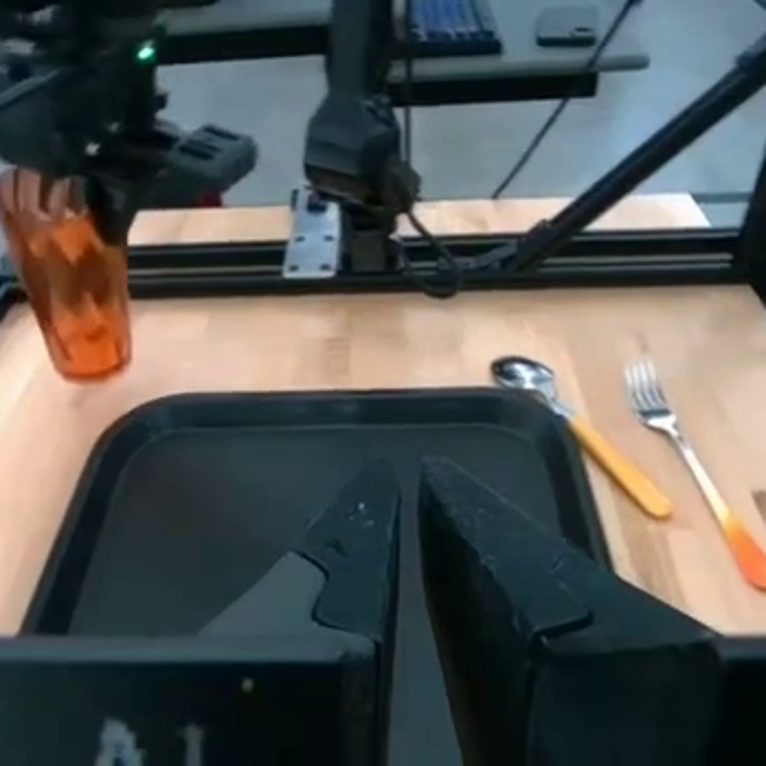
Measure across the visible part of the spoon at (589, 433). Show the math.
Real size ≈ 17.6 cm
Opposite edges: (502, 358), (670, 503)
Apparent size = sqrt((670 - 502)^2 + (503 - 358)^2) = 222 px
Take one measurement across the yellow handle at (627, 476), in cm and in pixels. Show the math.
Real size ≈ 9.7 cm
Opposite edges: (570, 419), (666, 515)
Apparent size = sqrt((666 - 570)^2 + (515 - 419)^2) = 136 px
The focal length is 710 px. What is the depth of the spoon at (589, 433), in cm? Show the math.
Depth = focal length * real size / apparent size = 710 * 17.6 / 222 = 56.3 cm
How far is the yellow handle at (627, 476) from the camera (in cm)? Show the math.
Depth = focal length * real size / apparent size = 710 * 9.7 / 136 = 50.6 cm
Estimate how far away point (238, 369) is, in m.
0.615
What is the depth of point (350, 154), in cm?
58.5
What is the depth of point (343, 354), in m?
0.622
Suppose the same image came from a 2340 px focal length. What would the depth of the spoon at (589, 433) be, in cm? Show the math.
Depth = focal length * real size / apparent size = 2340 * 17.6 / 222 = 185.5 cm
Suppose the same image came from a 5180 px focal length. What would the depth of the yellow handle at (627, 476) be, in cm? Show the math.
Depth = focal length * real size / apparent size = 5180 * 9.7 / 136 = 369.5 cm
